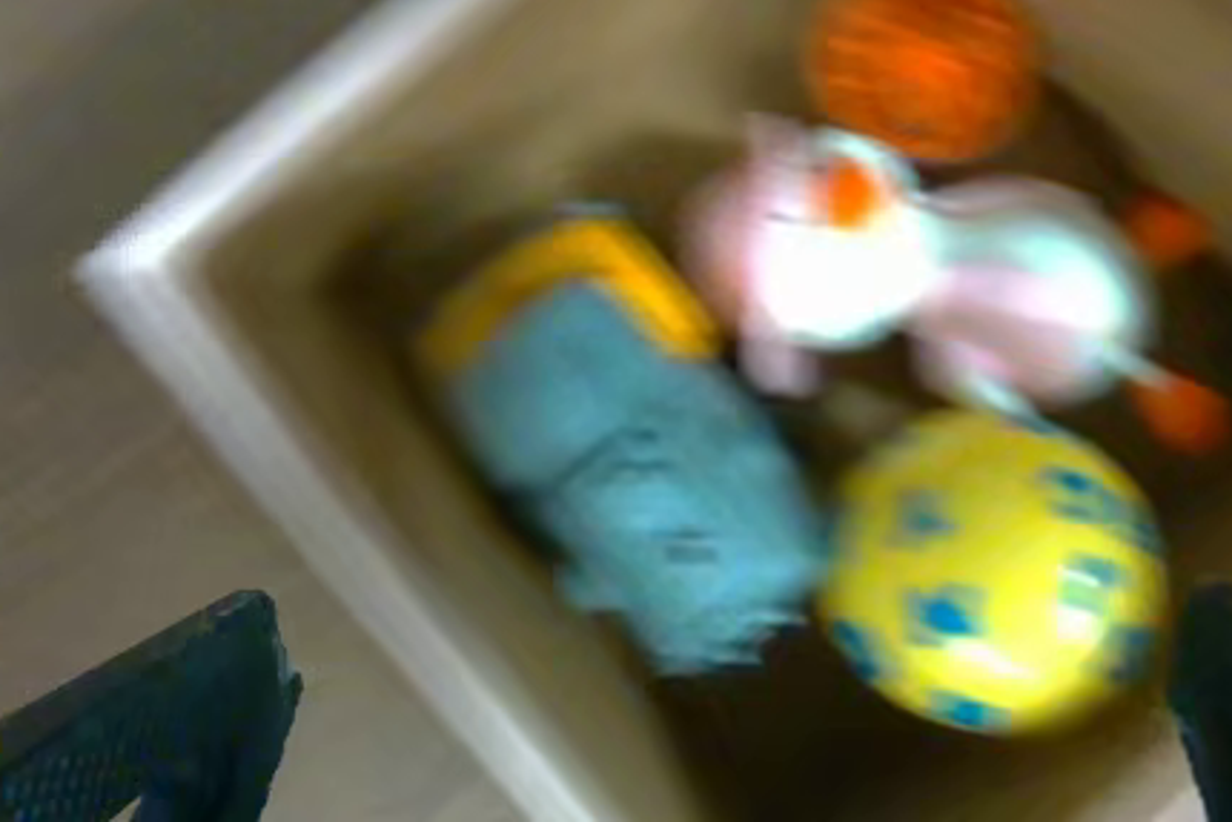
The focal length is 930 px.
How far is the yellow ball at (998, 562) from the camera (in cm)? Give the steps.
Physical size ≈ 5.9 cm
Edge pixels: (957, 726), (1031, 432)
Apparent size = √((1031 − 957)² + (726 − 432)²) = 303 px
Distance from the camera = focal length × physical size / apparent size = 930 × 5.9 / 303 = 18.1 cm
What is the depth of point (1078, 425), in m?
0.25
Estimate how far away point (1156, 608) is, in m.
0.18
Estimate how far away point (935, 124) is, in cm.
22.6
